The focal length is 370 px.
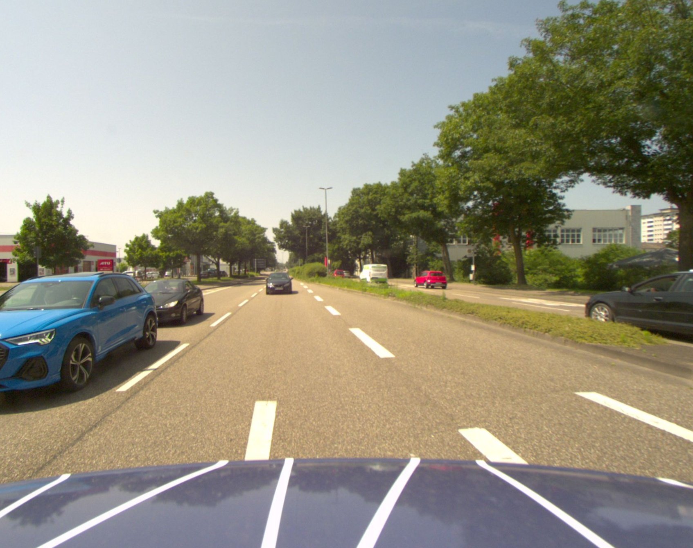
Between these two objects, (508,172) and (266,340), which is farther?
(508,172)

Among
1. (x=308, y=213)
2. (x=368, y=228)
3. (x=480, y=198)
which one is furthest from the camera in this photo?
(x=308, y=213)

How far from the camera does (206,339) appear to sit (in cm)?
887

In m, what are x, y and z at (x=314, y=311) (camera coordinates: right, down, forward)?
(-1.38, 1.46, 14.69)

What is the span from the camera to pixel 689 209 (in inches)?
756

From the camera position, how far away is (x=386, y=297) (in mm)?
18483

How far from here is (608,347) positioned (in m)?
6.99

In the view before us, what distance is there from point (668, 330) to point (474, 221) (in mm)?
26242

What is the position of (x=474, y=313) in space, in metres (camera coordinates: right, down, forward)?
(3.36, 1.09, 10.92)

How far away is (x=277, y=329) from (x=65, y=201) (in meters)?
32.4

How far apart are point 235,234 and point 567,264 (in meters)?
38.2

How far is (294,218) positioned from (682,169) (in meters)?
63.2

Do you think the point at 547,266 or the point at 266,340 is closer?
the point at 266,340

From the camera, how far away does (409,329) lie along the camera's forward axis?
1027 cm

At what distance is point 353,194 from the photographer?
218 feet

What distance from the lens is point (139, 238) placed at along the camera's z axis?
51990 millimetres

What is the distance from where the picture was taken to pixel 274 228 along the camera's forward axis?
76416 mm

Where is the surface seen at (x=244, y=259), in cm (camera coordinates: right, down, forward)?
(-2235, -323, 7706)

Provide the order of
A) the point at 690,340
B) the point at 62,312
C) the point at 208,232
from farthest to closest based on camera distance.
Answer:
the point at 208,232
the point at 690,340
the point at 62,312

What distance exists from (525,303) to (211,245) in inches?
1421

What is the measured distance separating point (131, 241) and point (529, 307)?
54.0m

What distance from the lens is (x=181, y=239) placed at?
129 ft
